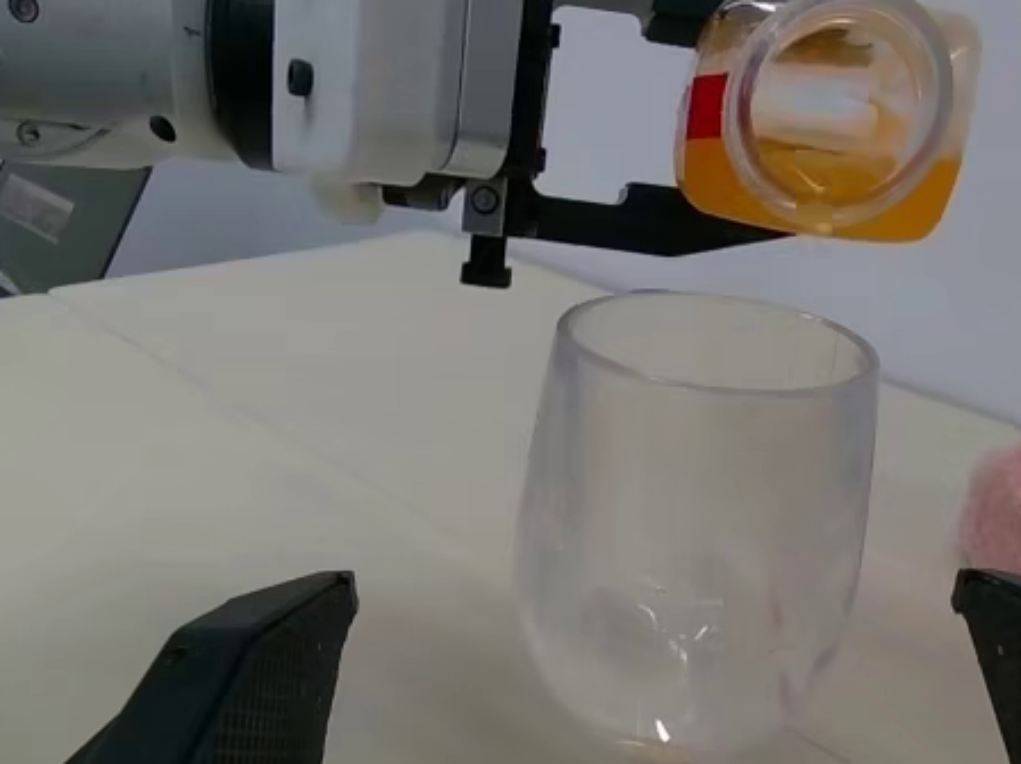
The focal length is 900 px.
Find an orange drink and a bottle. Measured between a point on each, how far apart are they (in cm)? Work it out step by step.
Orange drink: pixel (831, 201), depth: about 16.9 cm
Bottle: pixel (826, 119), depth: about 16.4 cm
Offset across the image: about 1.4 cm
Depth offset = 16.9 - 16.4 = 0.5 cm
Straight-line distance = sqrt(offset across the image^2 + depth offset^2) = sqrt(1.4^2 + 0.5^2) = 1.5 cm
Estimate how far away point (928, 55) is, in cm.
15.5
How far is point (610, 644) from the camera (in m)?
0.175
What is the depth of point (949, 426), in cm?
60.6
